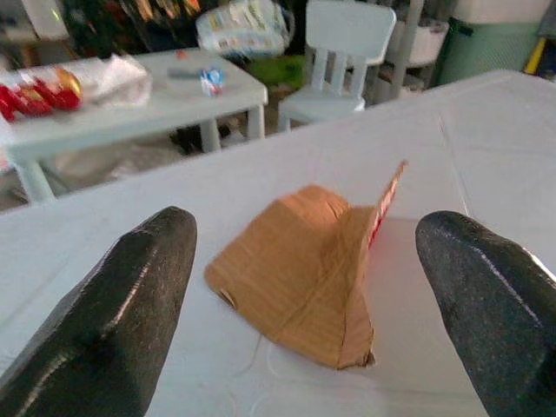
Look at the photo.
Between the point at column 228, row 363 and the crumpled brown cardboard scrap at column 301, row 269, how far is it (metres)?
about 0.056 m
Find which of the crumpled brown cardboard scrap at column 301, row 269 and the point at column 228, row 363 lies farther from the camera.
the crumpled brown cardboard scrap at column 301, row 269
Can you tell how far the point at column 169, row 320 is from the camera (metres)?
about 0.080 m
